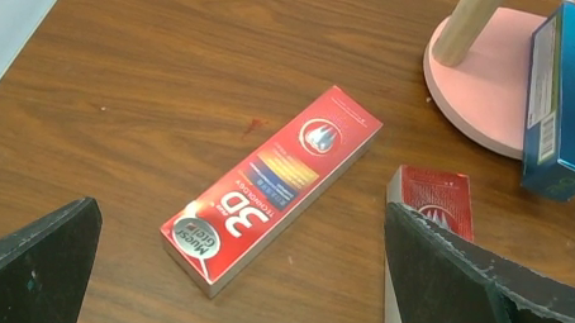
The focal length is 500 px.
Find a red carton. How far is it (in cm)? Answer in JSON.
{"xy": [215, 236], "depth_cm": 35.2}
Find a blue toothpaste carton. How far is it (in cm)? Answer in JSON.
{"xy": [565, 129], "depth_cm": 38.6}
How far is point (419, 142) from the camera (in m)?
0.457
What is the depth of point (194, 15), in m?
0.509
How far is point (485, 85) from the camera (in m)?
0.464
